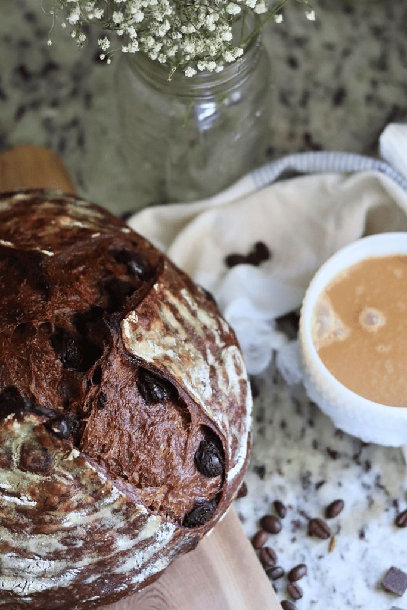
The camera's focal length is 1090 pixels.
In the real world, how wide is the glass mason jar located at 192,125, in centimeters? Answer in JSON.
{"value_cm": 10.1}

What's the distance to the glass mason jar located at 192,125 from the camera position, in centimeters? Answer in JSON.
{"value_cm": 67.1}

